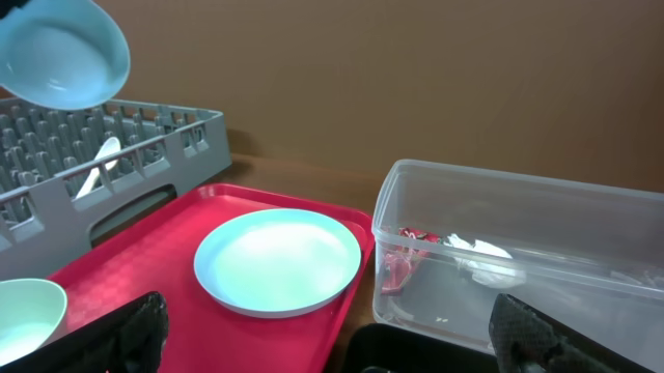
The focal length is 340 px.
The lateral offset of the white napkin at pixel 499,278 from the gripper fingertips is five inches right.
The estimated depth of the white napkin at pixel 499,278 from the camera is ten inches.
The plate at pixel 277,259 lies roughly twelve inches from the fingertips.
